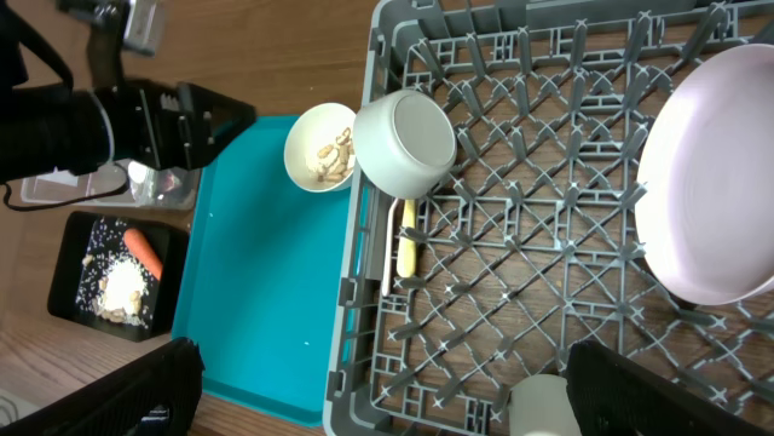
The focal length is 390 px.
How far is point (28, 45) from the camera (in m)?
0.245
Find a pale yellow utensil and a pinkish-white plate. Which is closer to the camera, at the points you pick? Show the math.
Pale yellow utensil: at (408, 260), depth ≈ 44.8 cm
Pinkish-white plate: at (714, 182), depth ≈ 29.9 cm
Compare the depths: 29.9 < 44.8
Closer: pinkish-white plate
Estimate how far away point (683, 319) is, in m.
0.356
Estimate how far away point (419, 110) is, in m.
0.402
